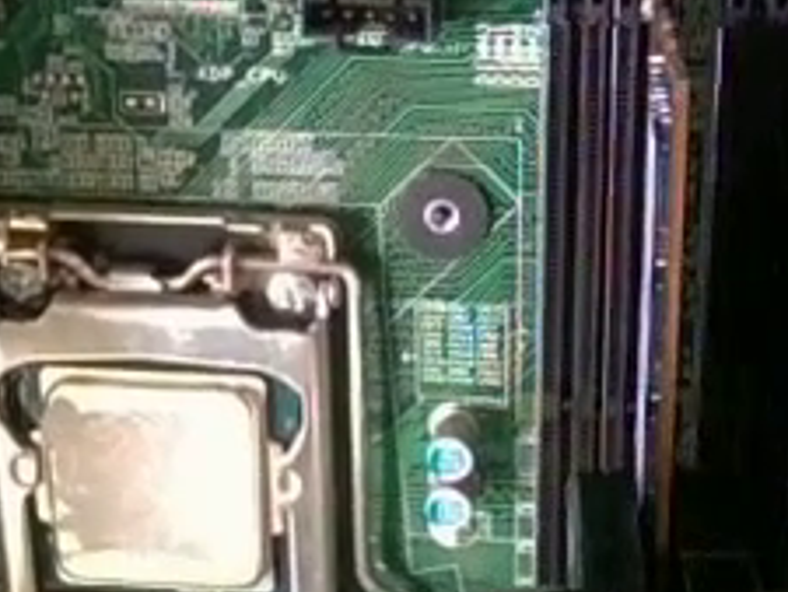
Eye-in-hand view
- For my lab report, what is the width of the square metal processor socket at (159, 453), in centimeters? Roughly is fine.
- Approx. 3 cm.
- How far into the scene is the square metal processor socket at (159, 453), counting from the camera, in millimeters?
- Approx. 184 mm.
